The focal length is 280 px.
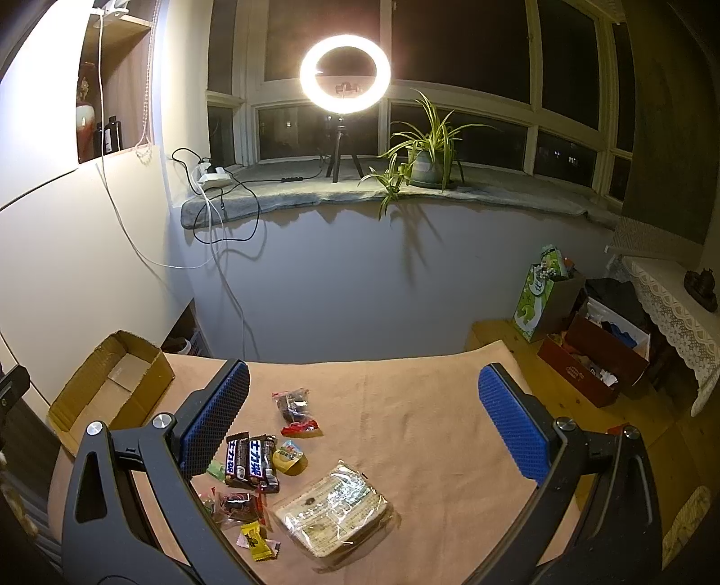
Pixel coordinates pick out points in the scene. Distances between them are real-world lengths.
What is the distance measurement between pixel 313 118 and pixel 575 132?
64.99 inches

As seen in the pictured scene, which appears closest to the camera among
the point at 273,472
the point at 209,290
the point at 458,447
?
the point at 273,472

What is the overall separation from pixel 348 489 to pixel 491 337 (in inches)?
28.89

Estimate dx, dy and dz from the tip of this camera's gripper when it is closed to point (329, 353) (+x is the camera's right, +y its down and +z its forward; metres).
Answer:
(-0.113, 0.202, 0.811)

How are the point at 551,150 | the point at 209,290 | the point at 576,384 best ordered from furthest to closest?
the point at 551,150 → the point at 209,290 → the point at 576,384

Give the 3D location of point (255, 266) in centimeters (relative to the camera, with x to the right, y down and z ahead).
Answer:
(-30.9, -5.2, 76.9)

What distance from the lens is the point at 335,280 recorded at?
0.80m

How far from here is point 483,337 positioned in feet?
2.73

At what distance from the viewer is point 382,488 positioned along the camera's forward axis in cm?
26.2

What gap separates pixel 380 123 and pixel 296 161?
46.5 centimetres

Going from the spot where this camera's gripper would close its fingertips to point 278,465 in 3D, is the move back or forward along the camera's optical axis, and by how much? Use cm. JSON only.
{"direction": "forward", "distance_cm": 14.8}

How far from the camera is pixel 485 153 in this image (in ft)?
4.46

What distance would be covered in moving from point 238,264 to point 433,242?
0.57 metres

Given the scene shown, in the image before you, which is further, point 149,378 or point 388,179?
point 388,179

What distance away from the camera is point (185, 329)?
2.688 ft

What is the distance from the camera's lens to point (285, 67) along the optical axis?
3.448ft

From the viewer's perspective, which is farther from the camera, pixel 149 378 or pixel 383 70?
pixel 383 70

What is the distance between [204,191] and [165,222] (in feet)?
0.52

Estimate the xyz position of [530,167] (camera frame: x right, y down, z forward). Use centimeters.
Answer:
(101.8, -70.2, 134.1)

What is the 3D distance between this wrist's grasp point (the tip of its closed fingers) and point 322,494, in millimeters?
217

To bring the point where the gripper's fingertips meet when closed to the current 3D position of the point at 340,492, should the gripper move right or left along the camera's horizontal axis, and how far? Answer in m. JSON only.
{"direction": "left", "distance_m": 0.023}

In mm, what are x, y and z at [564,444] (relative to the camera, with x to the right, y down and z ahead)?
(59, 46, 54)

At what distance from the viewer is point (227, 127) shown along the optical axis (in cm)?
111.1

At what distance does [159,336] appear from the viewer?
2.027 ft

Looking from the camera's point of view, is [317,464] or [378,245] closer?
[317,464]

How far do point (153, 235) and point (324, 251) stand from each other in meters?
0.49

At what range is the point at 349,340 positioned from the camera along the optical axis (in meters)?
0.92
